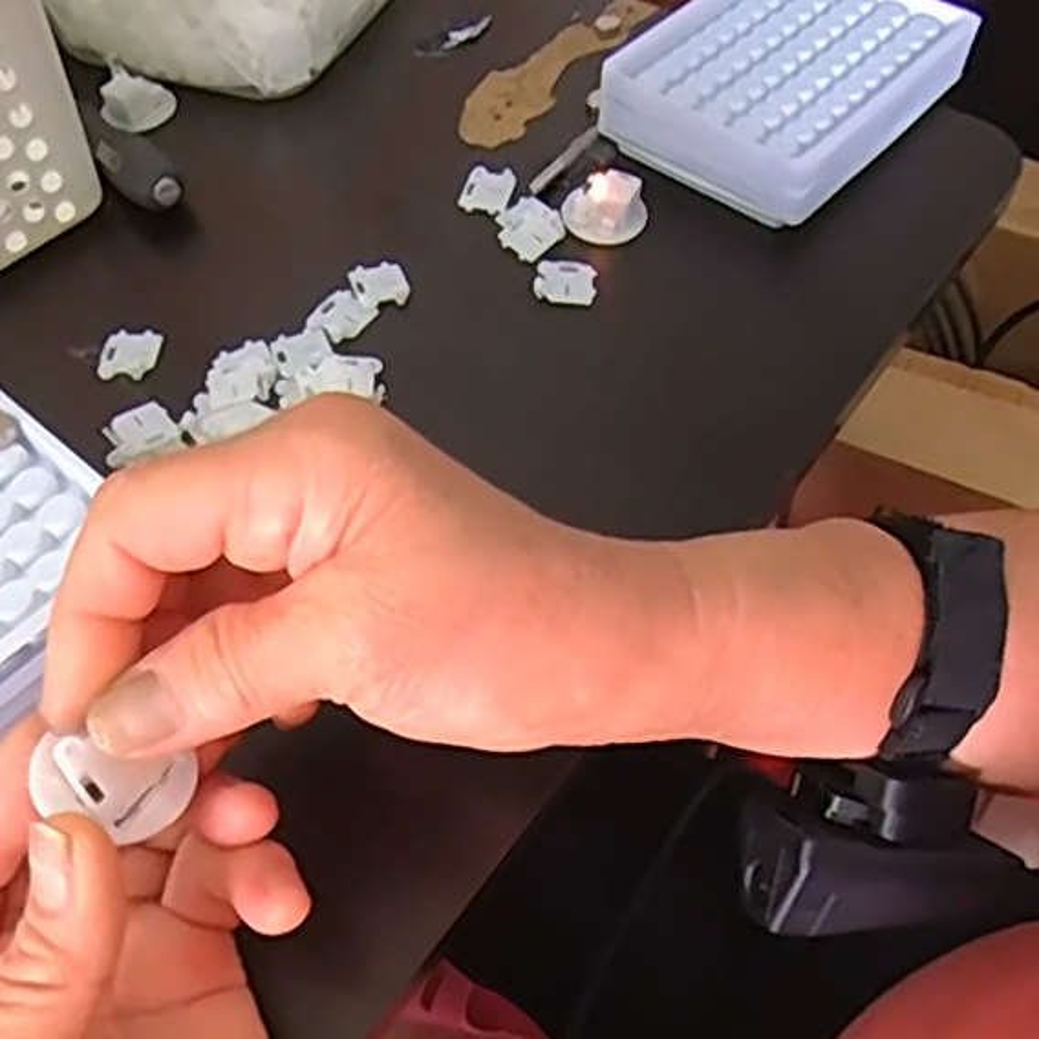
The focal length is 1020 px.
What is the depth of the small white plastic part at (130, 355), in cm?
37.6
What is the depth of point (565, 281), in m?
0.384
